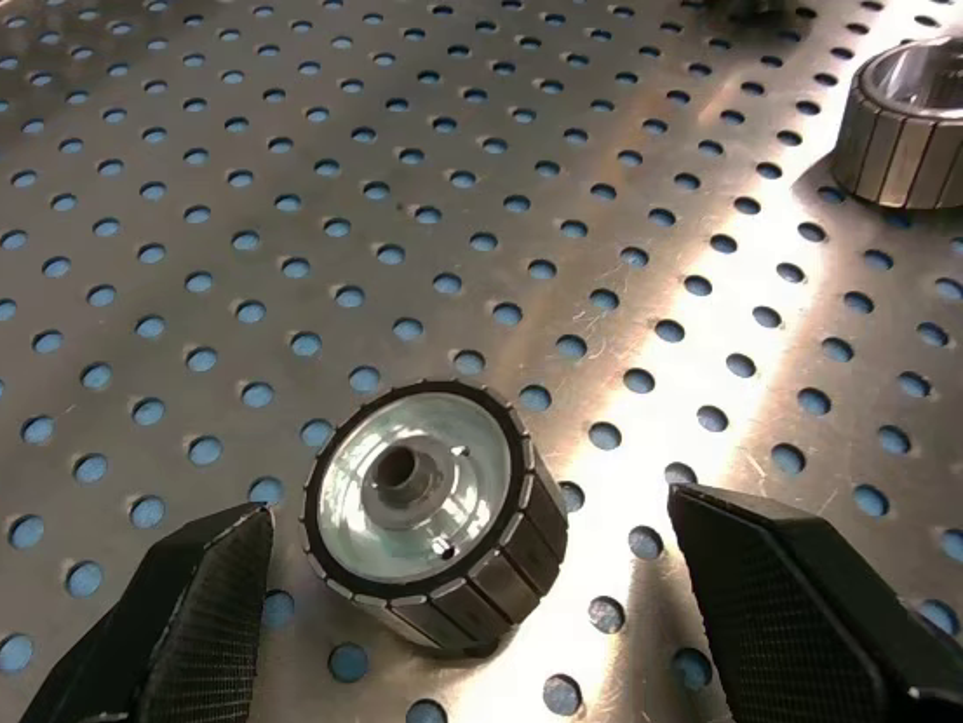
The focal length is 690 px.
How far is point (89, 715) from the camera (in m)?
0.060
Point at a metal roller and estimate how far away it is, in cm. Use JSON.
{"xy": [895, 157], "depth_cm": 15.0}
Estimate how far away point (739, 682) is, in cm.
8.3
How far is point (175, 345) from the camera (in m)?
0.149
